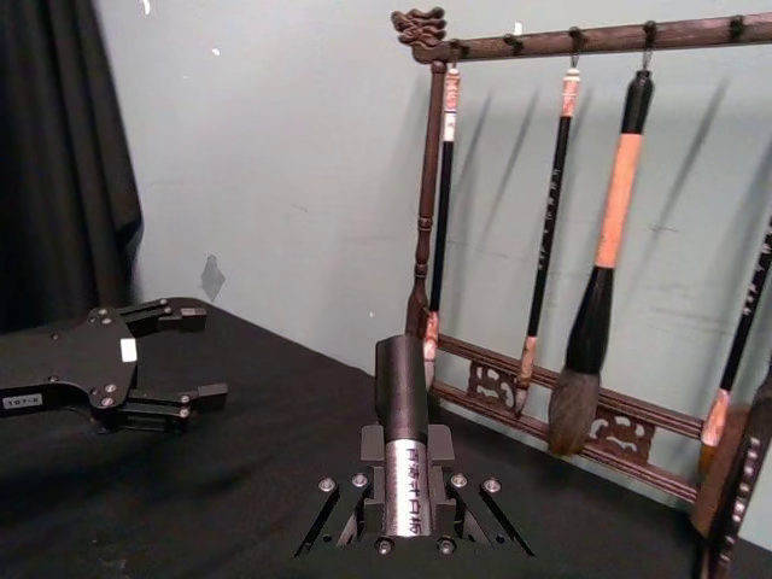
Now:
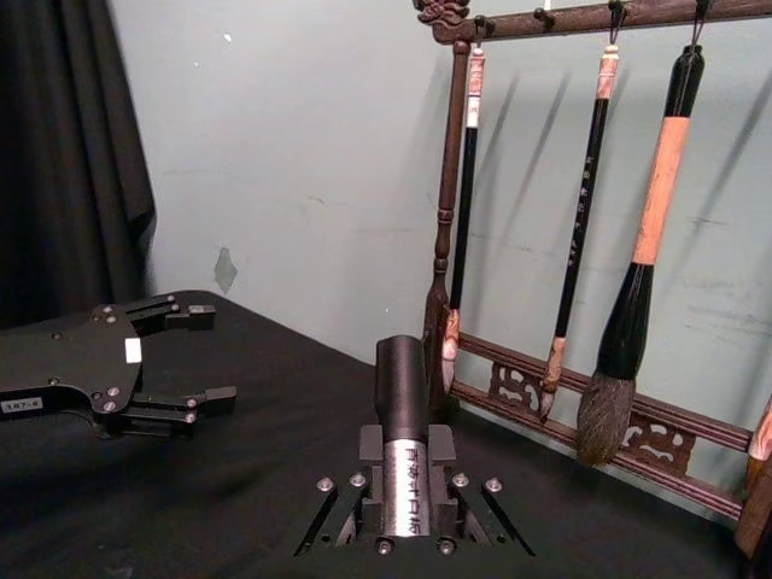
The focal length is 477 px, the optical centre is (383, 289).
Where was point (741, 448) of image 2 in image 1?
[694, 435]
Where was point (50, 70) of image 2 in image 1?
[37, 80]
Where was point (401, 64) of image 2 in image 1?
[383, 80]
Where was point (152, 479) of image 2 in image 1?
[144, 477]
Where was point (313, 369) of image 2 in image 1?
[299, 372]
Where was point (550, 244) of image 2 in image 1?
[523, 250]
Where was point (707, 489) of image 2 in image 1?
[667, 475]
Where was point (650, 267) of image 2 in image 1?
[611, 270]
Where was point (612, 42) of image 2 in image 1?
[573, 66]
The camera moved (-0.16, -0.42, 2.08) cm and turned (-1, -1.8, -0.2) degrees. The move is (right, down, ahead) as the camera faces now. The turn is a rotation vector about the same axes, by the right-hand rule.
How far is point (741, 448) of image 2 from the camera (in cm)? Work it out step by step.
Match in image 1: (694, 435)
Lens distortion: small
With the camera's turn undone = (694, 435) rotated by (1, 1.8, 0.2) degrees = (714, 430)
Parallax in x = 714 − 741 = -27 px
Pixels from centre = 714 − 383 = 331 px
Depth = (focal length × move right − pixels from centre × move ahead) / parallax = (477 × (-0.16) − 331 × 2.08) / (-27) = (-76.32 − 688.48) / (-27) = -764.8 / (-27) = 28.3 cm
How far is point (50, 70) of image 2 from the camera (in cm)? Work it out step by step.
Match in image 1: (37, 80)
Lens distortion: small
With the camera's turn undone = (37, 80) rotated by (1, 1.8, 0.2) degrees = (58, 74)
Parallax in x = 58 − 50 = 8 px, too small to triangulate
Estimated depth ≈ 75.1 cm
